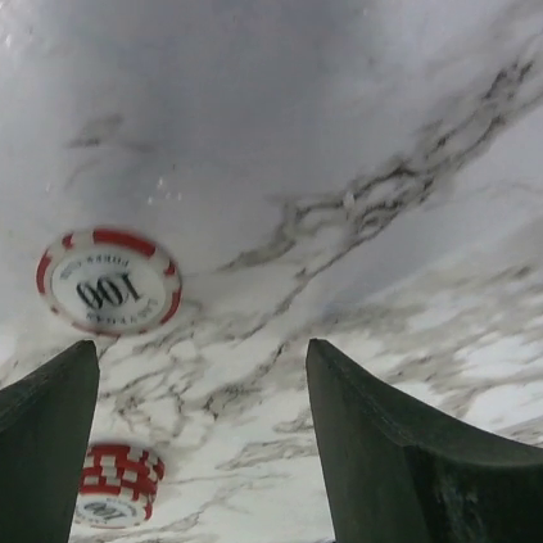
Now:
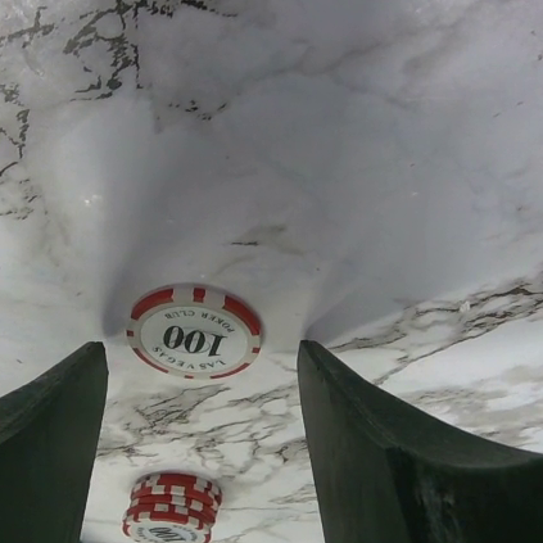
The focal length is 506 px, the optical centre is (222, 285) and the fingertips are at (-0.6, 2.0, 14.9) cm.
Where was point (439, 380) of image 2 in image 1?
[348, 297]
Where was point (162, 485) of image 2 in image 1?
[91, 457]
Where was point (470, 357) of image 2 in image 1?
[372, 264]
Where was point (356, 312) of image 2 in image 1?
[233, 219]
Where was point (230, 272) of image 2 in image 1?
[83, 185]
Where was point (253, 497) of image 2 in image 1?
[197, 465]
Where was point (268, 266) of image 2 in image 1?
[120, 170]
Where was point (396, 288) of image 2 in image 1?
[268, 183]
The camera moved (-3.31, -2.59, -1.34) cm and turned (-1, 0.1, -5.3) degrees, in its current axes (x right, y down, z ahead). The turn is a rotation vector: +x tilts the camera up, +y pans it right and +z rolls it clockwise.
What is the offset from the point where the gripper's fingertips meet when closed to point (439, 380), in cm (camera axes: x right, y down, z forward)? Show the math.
Match in image 1: (348, 297)
Lens distortion: small
Corrected for the turn = (348, 297) rotated by (1, -0.1, 5.3) degrees = (346, 300)
Shift in x = 346 - 439 = -93 px
Pixels from centre = 346 - 222 = 124 px
Depth = (focal length * move right - pixels from centre * move ahead) / shift = (506 * (-3.31) - 124 * (-1.34)) / (-93) = (-1674.86 - (-166.16)) / (-93) = -1508.7 / (-93) = 16.2 cm
Right of the camera = (x - centre x) * depth / focal length = (439 - 222) * 16.2 / 506 = 6.9 cm
Down from the camera = (y - centre y) * depth / focal length = (380 - 285) * 16.2 / 506 = 3.0 cm
Offset = (right, down, depth) - fingertips = (6.9, 3.0, 16.2) - (-0.6, 2.0, 14.9) = (7.5, 1.0, 1.3) cm
Between the fingers? no
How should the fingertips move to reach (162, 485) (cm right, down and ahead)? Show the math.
Match in image 1: (91, 457)
Lens distortion: small
Corrected for the turn = (91, 457) rotated by (1, -0.1, 5.3) degrees = (76, 435)
Shift in x = 76 - 162 = -86 px
Pixels from centre = 76 - 222 = -146 px
Depth = (focal length * move right - pixels from centre * move ahead) / shift = (506 * (-3.31) - (-146) * (-1.34)) / (-86) = (-1674.86 - 195.64) / (-86) = -1870.5 / (-86) = 21.8 cm
Right of the camera = (x - centre x) * depth / focal length = (162 - 222) * 21.8 / 506 = -2.6 cm
Down from the camera = (y - centre y) * depth / focal length = (485 - 285) * 21.8 / 506 = 8.6 cm
Offset = (right, down, depth) - fingertips = (-2.6, 8.6, 21.8) - (-0.6, 2.0, 14.9) = (-2.0, 6.6, 6.9) cm
Between the fingers? no
